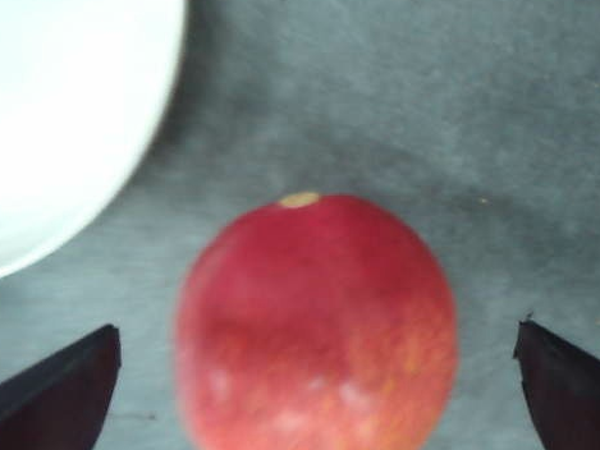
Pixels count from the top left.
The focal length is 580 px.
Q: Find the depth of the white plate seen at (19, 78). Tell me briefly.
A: Maybe 21.9 centimetres.
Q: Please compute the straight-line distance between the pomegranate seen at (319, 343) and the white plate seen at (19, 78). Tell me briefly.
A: ~16.4 centimetres
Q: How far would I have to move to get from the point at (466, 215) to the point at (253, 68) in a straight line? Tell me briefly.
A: Just about 8.8 centimetres.
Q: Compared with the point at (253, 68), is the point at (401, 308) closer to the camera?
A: Yes.
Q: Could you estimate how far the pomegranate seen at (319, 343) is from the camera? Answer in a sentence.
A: The depth is 12.7 centimetres.
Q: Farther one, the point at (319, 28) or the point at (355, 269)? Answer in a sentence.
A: That's the point at (319, 28).
